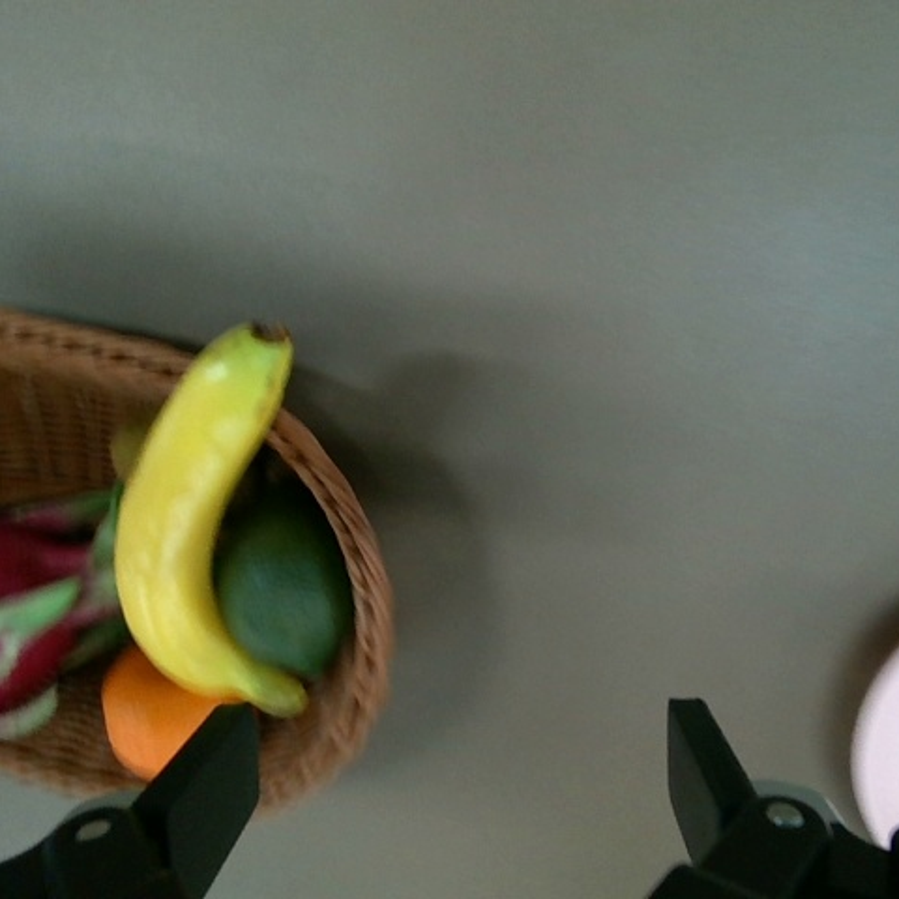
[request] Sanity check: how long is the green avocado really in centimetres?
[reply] I'd guess 9.0 centimeters.
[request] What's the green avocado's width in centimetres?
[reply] 5.9 centimeters
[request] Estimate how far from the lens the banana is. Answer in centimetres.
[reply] Around 28.5 centimeters.
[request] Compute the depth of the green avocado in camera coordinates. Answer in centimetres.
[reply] The camera is 32.4 centimeters from the green avocado.
